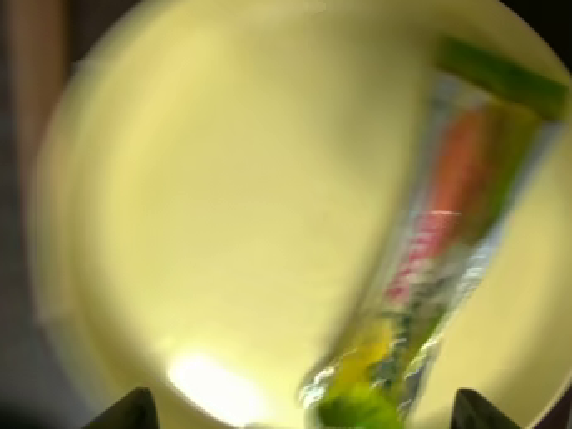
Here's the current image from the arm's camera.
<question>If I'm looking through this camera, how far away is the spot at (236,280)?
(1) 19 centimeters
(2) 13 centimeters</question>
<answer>(1)</answer>
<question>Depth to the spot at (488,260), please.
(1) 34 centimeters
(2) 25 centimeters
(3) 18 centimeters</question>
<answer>(3)</answer>
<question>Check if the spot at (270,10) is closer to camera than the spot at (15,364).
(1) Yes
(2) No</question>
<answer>(1)</answer>
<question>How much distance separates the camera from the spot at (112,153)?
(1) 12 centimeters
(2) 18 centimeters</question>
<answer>(2)</answer>
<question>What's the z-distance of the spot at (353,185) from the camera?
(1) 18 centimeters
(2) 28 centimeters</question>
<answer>(1)</answer>
